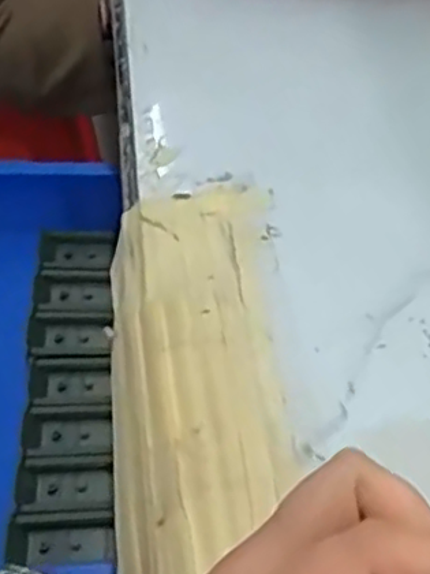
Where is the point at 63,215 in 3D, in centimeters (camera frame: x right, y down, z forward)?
(-14.0, -6.6, 71.4)

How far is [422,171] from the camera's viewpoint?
0.450 metres

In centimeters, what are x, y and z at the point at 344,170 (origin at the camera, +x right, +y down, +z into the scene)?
(7.7, -6.9, 45.2)

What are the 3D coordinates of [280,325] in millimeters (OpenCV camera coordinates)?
(33, 19, 375)

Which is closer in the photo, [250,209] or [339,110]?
[250,209]

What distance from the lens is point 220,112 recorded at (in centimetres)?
47.7

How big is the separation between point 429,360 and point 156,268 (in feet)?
0.478

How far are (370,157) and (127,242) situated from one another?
0.514 ft

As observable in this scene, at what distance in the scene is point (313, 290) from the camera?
1.292 ft

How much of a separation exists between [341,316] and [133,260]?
0.376 ft

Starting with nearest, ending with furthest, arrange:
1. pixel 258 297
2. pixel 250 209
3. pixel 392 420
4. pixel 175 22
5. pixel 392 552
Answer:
pixel 392 552, pixel 392 420, pixel 258 297, pixel 250 209, pixel 175 22

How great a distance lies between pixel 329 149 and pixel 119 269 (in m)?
0.151

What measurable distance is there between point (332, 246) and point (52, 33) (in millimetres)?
511

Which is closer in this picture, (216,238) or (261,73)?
(216,238)

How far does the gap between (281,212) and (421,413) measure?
0.139 meters

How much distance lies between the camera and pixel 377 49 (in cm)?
52.3

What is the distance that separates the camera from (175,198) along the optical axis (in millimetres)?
431

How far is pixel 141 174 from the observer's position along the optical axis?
0.441m

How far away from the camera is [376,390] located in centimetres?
35.6

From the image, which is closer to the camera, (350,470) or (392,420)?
(350,470)

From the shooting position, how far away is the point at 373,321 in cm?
38.1

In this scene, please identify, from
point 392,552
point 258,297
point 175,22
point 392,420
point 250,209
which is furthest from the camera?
point 175,22

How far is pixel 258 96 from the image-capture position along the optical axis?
0.488 meters
